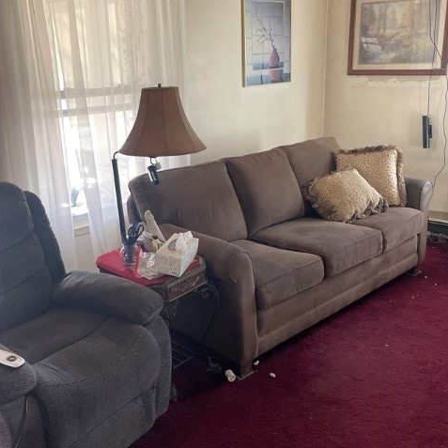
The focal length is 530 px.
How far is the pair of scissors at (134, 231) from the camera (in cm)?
258.0
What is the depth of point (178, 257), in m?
2.346
